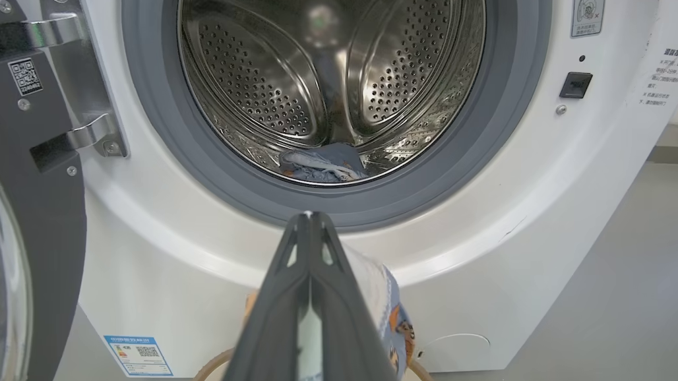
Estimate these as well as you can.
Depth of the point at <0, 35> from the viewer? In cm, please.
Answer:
about 15.4 centimeters
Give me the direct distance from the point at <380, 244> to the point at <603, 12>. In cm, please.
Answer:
about 27.7 centimeters
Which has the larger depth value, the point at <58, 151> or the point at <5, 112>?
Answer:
the point at <58, 151>
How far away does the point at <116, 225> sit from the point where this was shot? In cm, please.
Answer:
about 28.9 centimeters
